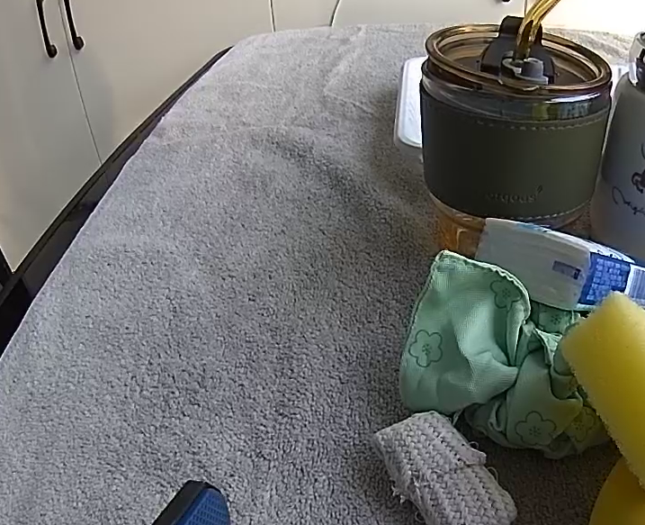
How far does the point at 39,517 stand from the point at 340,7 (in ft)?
2.550

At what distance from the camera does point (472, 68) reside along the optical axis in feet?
0.752

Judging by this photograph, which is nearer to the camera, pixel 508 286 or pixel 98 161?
pixel 508 286

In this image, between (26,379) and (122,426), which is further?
(26,379)

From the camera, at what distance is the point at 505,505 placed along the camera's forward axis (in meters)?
0.157

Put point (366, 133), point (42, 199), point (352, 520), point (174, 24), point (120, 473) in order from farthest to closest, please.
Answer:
point (42, 199) > point (174, 24) > point (366, 133) > point (120, 473) > point (352, 520)

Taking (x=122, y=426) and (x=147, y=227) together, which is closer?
(x=122, y=426)

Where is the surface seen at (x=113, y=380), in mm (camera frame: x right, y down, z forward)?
(-105, 54, 257)

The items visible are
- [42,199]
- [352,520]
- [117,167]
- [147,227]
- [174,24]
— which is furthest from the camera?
[42,199]

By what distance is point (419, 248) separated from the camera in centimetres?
29.4

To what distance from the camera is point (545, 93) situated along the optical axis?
0.201 meters

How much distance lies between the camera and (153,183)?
1.355 ft

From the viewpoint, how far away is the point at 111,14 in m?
0.830

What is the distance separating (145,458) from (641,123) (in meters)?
0.264

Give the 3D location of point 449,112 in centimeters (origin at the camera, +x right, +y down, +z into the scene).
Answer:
(5.1, -6.4, 22.5)

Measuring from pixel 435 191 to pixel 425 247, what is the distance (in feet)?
0.141

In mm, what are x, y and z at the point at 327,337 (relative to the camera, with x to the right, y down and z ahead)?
(2, 34, 254)

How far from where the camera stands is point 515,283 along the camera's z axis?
19.1cm

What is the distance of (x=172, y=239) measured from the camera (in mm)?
345

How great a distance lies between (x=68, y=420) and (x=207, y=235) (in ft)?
0.474

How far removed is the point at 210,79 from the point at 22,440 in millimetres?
465

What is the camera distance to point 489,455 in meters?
0.194

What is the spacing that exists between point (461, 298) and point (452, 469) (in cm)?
6.1
